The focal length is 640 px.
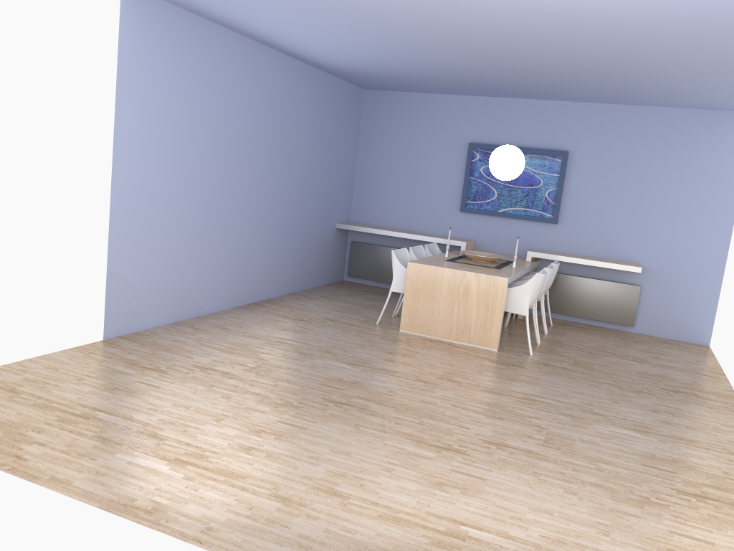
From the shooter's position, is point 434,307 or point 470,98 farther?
point 470,98

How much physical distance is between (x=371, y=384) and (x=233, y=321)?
6.45 feet

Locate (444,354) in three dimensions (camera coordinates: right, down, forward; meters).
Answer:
(0.70, 0.71, 5.79)

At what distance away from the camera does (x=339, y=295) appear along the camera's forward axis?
26.4 feet

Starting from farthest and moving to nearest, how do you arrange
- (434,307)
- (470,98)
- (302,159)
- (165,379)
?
(470,98)
(302,159)
(434,307)
(165,379)

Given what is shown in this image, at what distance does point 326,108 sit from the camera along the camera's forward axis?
788cm

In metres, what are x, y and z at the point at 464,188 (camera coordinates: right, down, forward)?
(1.28, -1.14, 8.35)

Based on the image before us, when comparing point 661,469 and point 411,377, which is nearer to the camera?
point 661,469

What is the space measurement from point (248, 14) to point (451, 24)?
1679 mm

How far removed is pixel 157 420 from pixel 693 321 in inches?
252

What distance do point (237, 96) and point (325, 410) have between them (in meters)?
3.46

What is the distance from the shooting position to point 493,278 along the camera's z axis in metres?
6.04

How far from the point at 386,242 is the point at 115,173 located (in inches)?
182

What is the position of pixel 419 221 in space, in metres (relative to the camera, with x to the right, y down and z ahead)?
(0.72, -0.74, 8.70)

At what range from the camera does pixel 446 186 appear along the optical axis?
8508 mm

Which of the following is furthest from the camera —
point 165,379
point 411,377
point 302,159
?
point 302,159

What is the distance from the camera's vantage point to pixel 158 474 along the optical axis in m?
3.02

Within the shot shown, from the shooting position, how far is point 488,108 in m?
8.20

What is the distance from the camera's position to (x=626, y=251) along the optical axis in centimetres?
773

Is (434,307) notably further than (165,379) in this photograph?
Yes

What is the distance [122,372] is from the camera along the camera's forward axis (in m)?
4.35

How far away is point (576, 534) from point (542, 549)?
0.84 ft

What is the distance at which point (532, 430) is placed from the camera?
4135mm
